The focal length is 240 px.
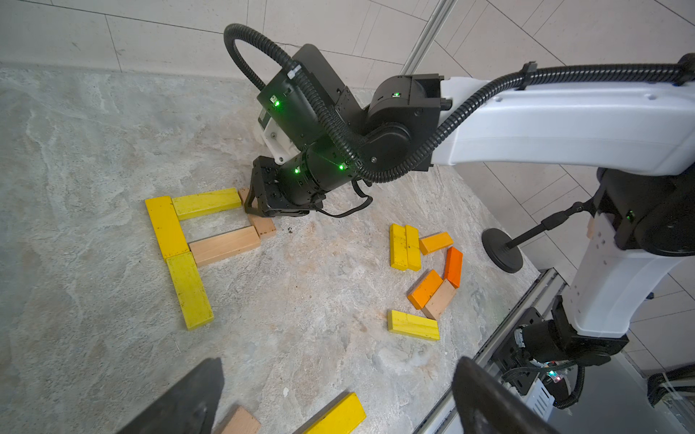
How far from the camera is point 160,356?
25.3 centimetres

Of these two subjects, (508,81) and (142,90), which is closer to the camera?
(508,81)

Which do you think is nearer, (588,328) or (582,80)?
(582,80)

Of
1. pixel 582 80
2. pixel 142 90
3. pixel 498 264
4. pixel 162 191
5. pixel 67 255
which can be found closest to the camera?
pixel 582 80

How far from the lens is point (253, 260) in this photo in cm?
34.3

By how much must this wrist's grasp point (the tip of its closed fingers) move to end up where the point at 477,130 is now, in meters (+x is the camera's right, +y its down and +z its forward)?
(0.118, -0.127, 0.109)

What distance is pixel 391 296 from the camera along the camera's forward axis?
1.335 ft

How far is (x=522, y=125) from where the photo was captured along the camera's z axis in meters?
0.194

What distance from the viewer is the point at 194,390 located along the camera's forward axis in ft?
0.248

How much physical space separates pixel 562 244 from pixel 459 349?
1.578ft

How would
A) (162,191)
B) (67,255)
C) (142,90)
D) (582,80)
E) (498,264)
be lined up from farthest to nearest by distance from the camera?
(498,264) > (142,90) > (162,191) > (67,255) > (582,80)

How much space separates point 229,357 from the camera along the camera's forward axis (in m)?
0.276

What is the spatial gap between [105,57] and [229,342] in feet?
1.674

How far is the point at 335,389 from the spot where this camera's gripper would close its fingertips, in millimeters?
251

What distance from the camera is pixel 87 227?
283 mm

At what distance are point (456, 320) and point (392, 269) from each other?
0.147 metres

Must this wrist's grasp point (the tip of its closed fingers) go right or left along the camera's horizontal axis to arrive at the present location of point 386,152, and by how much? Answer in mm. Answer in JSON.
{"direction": "right", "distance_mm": 42}

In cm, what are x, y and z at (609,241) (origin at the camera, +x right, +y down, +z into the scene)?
(31.6, 1.5, 28.1)

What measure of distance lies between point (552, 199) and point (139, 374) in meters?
0.886

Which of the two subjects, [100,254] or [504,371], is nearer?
[100,254]

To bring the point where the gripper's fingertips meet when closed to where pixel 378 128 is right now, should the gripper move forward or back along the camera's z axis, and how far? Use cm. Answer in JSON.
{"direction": "forward", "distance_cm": 11.6}

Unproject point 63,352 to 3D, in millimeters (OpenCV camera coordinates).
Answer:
(-258, 110, 227)

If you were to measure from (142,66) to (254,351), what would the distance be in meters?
0.525

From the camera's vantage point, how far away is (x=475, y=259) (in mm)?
551

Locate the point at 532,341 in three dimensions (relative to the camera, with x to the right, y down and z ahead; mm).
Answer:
(352, 192, 436)

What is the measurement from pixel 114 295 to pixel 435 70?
940 millimetres

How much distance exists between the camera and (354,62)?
2.329 ft
